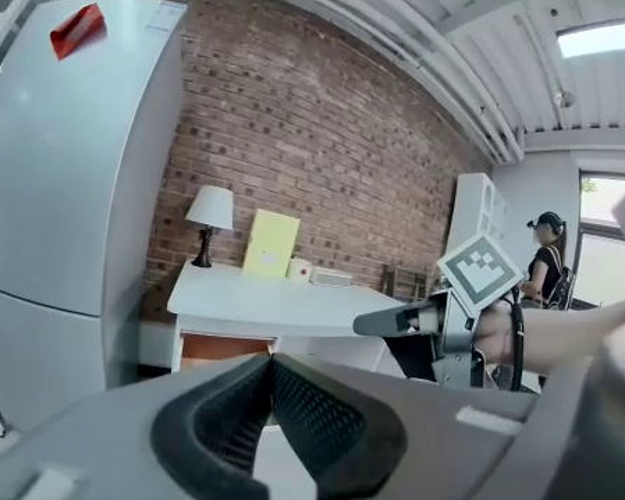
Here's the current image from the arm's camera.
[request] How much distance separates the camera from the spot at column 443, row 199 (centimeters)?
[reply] 183.5 centimeters
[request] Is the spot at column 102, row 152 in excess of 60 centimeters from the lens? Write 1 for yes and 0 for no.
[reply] 0
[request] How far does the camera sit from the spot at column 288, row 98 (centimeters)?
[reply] 107.0 centimeters
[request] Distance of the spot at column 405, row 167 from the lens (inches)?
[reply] 61.2 inches
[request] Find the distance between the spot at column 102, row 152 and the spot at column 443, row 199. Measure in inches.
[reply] 89.6 inches
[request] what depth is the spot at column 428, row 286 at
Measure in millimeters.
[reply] 1887 millimeters
